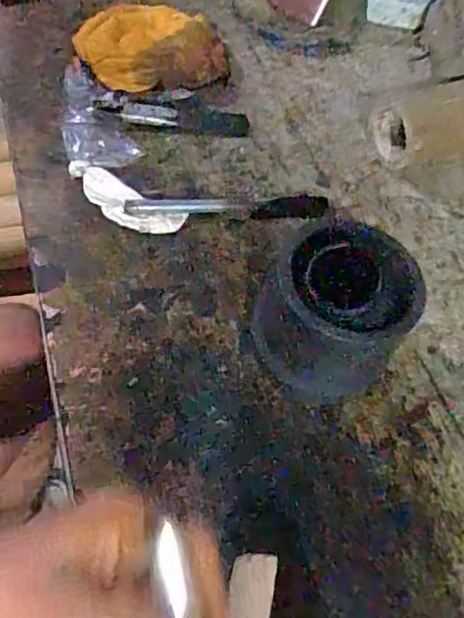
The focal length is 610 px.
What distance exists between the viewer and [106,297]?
1.610 ft

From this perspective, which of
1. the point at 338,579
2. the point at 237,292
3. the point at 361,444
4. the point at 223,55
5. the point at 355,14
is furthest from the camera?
the point at 355,14

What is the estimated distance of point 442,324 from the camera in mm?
525

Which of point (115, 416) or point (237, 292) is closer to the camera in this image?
point (115, 416)

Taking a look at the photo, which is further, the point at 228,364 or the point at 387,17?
the point at 387,17

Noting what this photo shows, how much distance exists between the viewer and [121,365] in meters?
0.465

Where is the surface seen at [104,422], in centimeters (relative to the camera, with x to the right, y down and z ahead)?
(-9.2, 8.1, 44.0)

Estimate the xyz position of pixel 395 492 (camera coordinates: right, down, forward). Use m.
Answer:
(0.115, 0.130, 0.446)

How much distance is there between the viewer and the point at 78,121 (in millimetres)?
557

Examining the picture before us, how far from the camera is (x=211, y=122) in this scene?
60.3cm

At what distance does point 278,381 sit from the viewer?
47.0 cm

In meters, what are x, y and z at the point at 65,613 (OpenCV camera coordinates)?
(-0.069, 0.125, 0.258)

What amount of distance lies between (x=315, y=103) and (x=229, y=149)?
0.128 meters

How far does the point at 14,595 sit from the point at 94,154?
39.1cm

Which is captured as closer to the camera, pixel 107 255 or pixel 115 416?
pixel 115 416

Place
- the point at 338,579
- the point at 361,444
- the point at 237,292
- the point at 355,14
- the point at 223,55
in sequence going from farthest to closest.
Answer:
the point at 355,14, the point at 223,55, the point at 237,292, the point at 361,444, the point at 338,579

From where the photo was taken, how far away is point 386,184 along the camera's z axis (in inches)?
23.50

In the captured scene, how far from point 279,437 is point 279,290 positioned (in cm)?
12.2

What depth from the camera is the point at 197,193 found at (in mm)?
556

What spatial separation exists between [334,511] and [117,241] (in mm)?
273

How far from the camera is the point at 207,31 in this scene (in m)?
0.662

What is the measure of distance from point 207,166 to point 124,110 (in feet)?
0.334

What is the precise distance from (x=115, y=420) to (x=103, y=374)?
38 mm
